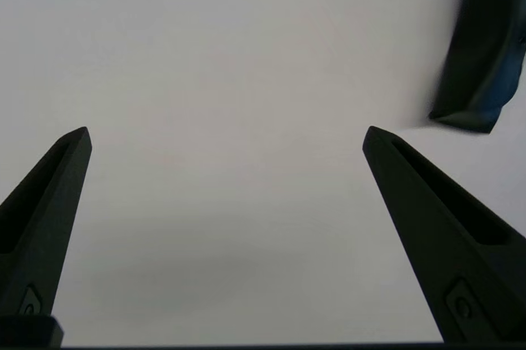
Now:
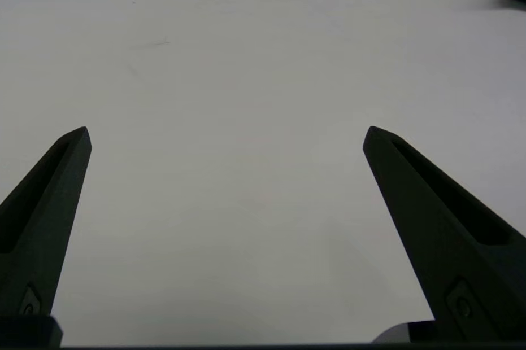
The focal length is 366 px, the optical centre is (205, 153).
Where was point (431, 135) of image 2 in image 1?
[349, 255]
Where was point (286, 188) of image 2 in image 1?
[218, 311]
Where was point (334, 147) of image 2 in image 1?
[261, 271]
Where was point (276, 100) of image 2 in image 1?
[210, 229]
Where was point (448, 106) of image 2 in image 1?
[367, 226]
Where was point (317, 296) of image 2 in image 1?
out of view
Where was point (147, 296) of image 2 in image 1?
out of view
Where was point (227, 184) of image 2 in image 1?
[166, 310]
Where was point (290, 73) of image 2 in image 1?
[223, 202]
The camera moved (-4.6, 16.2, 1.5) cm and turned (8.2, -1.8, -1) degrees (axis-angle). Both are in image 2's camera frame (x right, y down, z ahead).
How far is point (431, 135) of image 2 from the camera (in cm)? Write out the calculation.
Match in image 1: (349, 255)
Lens distortion: small
Corrected for the turn = (349, 255) rotated by (-8.2, 1.8, 1) degrees = (368, 319)
Parallax in y = 319 - 135 = 184 px
Pixels from centre = 319 - 153 = 166 px
Depth = (focal length · move down - pixels from centre · move ahead) / parallax = (366 · 16.2 - 166 · 1.5) / 184 = (5929.2 - 249) / 184 = 5680.2 / 184 = 30.9 cm
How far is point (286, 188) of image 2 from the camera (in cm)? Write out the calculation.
Match in image 1: (218, 311)
Lens distortion: small
Corrected for the turn = (218, 311) rotated by (-8.2, 1.8, 1) degrees = (228, 378)
Parallax in y = 378 - 188 = 190 px
Pixels from centre = 378 - 153 = 225 px
Depth = (focal length · move down - pixels from centre · move ahead) / parallax = (366 · 16.2 - 225 · 1.5) / 190 = (5929.2 - 337.5) / 190 = 5591.7 / 190 = 29.4 cm
